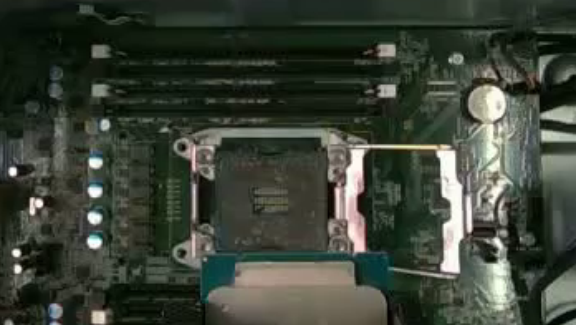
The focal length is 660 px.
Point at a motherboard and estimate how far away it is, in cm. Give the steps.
Pixel: (153, 148)
Endpoints: (14, 206), (539, 197)
Apparent size = sqrt((539 - 14)^2 + (206 - 197)^2) = 525 px
Real size: about 27.7 cm
Distance from the camera = focal length * real size / apparent size = 660 * 27.7 / 525 = 34.8 cm
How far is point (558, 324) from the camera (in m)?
0.343
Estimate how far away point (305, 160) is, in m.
0.345
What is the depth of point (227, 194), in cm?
34.5
